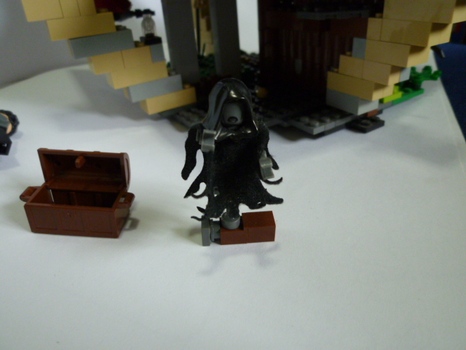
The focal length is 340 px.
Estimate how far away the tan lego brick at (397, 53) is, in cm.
16.0
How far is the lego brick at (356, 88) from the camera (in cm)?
18.4
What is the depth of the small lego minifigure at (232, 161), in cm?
11.0
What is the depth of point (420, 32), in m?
0.144
